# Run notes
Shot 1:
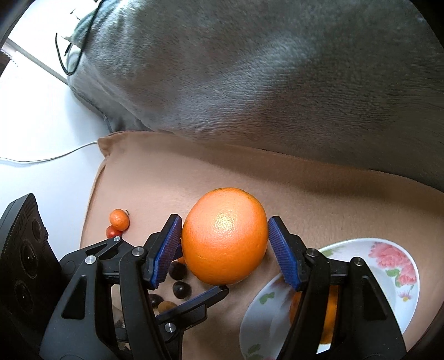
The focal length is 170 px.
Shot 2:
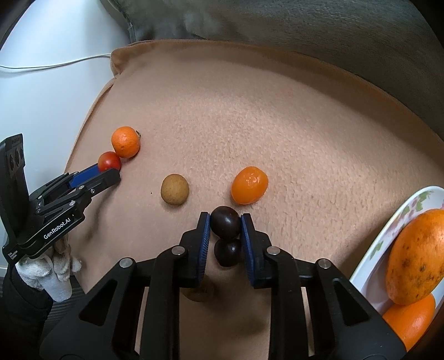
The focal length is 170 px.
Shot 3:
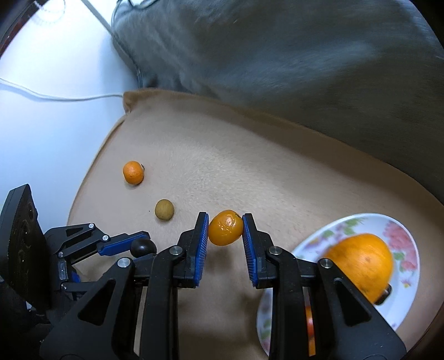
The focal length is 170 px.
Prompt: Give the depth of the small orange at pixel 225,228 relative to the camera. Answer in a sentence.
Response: The distance from the camera to the small orange at pixel 225,228 is 11.4 centimeters.

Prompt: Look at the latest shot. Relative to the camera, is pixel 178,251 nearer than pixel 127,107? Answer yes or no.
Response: yes

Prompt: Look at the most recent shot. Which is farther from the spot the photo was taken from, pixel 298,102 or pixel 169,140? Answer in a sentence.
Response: Of pixel 298,102 and pixel 169,140, the camera is farther from pixel 169,140.

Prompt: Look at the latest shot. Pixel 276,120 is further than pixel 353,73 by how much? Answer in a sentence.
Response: Taking pixel 353,73 as the reference, pixel 276,120 is farther away by 12.3 centimeters.

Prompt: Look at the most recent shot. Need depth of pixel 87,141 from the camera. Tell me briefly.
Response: Looking through the camera, pixel 87,141 is about 28.8 centimeters away.

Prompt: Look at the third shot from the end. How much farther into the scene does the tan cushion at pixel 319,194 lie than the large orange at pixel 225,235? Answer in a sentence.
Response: Behind the large orange at pixel 225,235, at a greater camera distance, sits the tan cushion at pixel 319,194, by 4.1 centimeters.

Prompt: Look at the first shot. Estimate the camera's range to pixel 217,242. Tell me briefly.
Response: From the lens, pixel 217,242 is about 10.2 centimeters away.

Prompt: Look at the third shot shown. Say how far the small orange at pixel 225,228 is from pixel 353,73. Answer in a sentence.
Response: The 3D distance between the small orange at pixel 225,228 and pixel 353,73 comes to 14.2 centimeters.

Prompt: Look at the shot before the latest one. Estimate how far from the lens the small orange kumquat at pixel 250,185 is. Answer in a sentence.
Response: Looking through the camera, the small orange kumquat at pixel 250,185 is about 11.5 centimeters away.

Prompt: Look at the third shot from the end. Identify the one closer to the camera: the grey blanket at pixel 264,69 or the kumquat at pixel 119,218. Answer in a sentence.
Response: Out of the grey blanket at pixel 264,69 and the kumquat at pixel 119,218, closest to the camera is the grey blanket.

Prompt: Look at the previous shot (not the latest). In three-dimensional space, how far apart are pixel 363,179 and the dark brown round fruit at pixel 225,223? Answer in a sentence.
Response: The 3D distance between pixel 363,179 and the dark brown round fruit at pixel 225,223 comes to 11.4 centimeters.

